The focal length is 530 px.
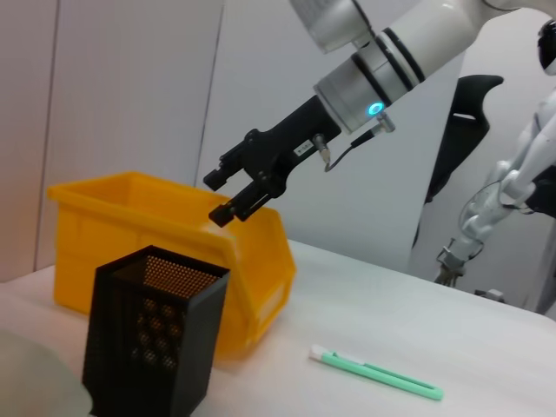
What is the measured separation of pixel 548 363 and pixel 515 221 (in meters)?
2.08

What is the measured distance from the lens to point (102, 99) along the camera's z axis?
62.5 cm

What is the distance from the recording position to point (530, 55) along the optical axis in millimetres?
2396

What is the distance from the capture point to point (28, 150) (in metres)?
0.53

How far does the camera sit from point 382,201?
90.4cm

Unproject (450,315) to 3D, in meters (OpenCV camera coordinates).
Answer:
(0.235, 0.139, 0.704)

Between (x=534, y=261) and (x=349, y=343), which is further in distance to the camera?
(x=534, y=261)

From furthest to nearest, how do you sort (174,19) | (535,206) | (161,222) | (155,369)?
(535,206), (174,19), (161,222), (155,369)

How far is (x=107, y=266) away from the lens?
36.7 cm

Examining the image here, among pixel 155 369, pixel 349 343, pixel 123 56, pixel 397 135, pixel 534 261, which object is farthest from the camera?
pixel 534 261

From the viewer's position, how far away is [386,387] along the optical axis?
49.7 centimetres

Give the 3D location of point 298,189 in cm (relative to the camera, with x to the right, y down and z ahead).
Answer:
(4.6, -3.7, 93.5)

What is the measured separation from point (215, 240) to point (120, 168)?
0.31m

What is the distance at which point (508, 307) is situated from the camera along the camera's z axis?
787mm

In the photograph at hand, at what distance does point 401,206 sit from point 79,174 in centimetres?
52.5

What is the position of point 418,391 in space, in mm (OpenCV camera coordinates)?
(135, 167, 494)

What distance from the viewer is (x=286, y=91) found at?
0.91m

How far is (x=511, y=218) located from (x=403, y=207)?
1861 mm

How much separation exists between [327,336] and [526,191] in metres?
1.52

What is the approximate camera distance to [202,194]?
0.58 m

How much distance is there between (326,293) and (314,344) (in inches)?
5.88

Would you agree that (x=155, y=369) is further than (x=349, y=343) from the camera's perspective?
No

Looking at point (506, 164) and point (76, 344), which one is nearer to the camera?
point (76, 344)
